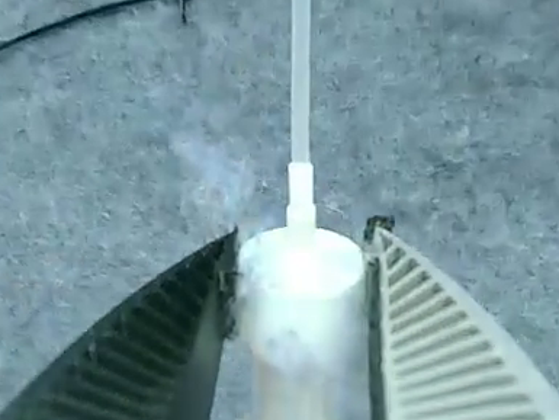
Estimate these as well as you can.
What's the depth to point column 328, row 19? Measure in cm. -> Around 20.1cm.
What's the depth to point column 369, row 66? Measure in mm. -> Around 202mm.
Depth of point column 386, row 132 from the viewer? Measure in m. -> Around 0.205m.
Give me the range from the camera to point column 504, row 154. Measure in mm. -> Around 200mm.
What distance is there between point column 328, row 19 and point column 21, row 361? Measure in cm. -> Around 16.5cm.
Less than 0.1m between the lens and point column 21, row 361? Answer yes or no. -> No.
